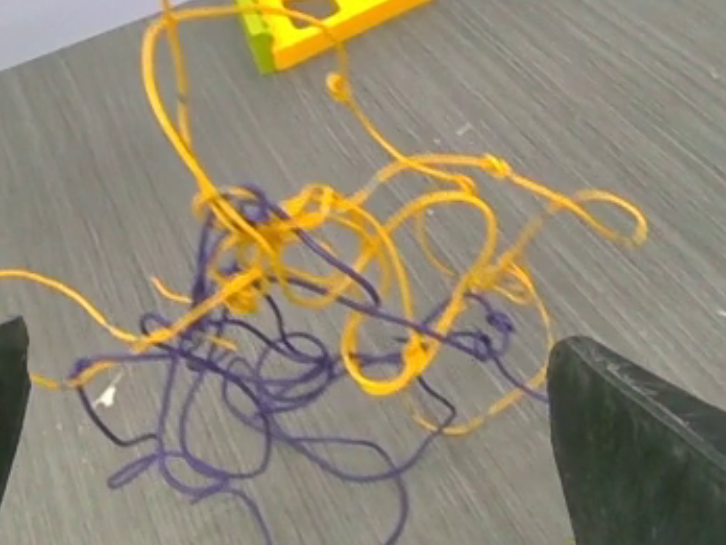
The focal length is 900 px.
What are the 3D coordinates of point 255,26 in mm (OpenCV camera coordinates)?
(-70, -158, 572)

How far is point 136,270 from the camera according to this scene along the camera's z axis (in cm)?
47.8

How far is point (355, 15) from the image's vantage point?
0.585 meters

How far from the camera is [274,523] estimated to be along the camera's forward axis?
1.217 feet

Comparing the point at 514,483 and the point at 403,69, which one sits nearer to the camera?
the point at 514,483

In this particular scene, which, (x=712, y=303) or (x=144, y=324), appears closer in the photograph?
(x=712, y=303)

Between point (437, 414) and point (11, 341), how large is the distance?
0.897 ft

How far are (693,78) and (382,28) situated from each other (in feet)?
0.645

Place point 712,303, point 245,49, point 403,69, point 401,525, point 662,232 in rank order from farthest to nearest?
point 245,49
point 403,69
point 662,232
point 712,303
point 401,525

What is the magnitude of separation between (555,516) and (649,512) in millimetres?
261

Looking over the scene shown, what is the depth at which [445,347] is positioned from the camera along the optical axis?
1.372 ft

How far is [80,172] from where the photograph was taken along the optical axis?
53.9 centimetres

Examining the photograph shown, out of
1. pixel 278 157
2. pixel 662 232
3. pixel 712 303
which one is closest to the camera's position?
pixel 712 303

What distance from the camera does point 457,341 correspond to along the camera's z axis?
0.418 metres

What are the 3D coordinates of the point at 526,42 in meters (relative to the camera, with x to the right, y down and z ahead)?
(0.101, -0.143, 0.565)

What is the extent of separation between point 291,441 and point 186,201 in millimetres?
175

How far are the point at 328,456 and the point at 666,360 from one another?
152 mm

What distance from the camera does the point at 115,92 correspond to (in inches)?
23.21

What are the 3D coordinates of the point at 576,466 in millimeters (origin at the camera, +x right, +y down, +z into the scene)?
(31, 29, 137)

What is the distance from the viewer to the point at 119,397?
16.63 inches

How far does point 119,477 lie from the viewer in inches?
15.49

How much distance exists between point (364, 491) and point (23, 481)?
0.154 m

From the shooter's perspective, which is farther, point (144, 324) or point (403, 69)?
point (403, 69)
